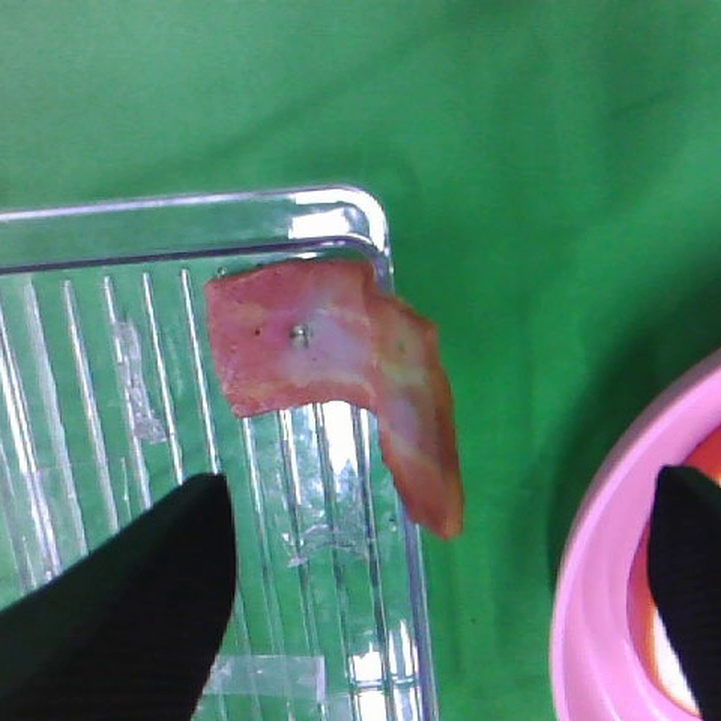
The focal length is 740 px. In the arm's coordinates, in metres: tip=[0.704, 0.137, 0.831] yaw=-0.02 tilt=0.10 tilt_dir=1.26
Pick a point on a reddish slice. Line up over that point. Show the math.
Reddish slice: pixel (304, 331)
Spot straight below the gripper: (436, 486)
Error right in the picture ≈ -0.035 m
Error up in the picture ≈ 0.004 m
Picture right, in the arm's axes = (cos(yaw), sin(yaw)) = (cos(-0.02), sin(-0.02)) = (1.000, -0.020)
Picture up, in the arm's axes = (-sin(yaw), cos(yaw)) = (0.020, 1.000)
Move = error right * picture right + error up * picture up = -0.035 * (1.000, -0.020) + 0.004 * (0.020, 1.000) = (-0.035, 0.005) m
New position = tip + move = (0.704, 0.137) + (-0.035, 0.005) = (0.669, 0.142) m
Distance to move = sqrt((-0.035)^2 + 0.005^2) = 0.035 m
Lined up before the move (within 0.02 m)? 0.035 >= 0.02, so no
